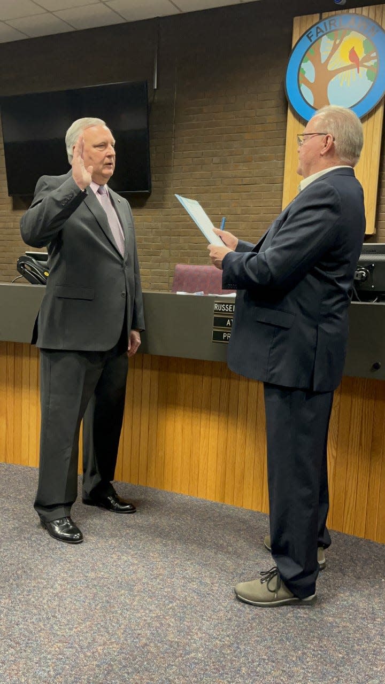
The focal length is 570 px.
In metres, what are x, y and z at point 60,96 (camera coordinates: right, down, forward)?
(-1.29, -2.40, 5.57)

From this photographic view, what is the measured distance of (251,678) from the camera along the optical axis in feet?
4.35

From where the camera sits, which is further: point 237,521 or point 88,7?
point 88,7

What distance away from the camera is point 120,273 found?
2.14 m

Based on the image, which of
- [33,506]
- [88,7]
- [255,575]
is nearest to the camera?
[255,575]

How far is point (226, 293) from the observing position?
336 cm

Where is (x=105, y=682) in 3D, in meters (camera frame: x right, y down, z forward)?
(-0.20, 0.77, 1.29)

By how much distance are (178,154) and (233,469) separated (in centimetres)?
374

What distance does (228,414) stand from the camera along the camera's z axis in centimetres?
243

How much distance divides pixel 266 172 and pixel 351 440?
11.2 ft

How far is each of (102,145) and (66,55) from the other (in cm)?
439

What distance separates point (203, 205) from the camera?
5328 millimetres

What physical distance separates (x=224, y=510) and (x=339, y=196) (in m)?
1.42

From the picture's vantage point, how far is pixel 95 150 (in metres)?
2.03

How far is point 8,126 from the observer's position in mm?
5852

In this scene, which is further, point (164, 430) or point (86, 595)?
point (164, 430)

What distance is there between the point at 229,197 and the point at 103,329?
3.44m

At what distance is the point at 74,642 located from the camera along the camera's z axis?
1.43 metres

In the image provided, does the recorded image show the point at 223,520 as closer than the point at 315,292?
No

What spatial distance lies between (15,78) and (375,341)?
5482mm

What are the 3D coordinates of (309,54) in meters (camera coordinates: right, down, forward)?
(0.95, -2.33, 4.60)

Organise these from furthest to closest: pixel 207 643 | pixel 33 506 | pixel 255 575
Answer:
pixel 33 506, pixel 255 575, pixel 207 643

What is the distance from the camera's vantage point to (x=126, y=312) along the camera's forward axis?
2189 mm
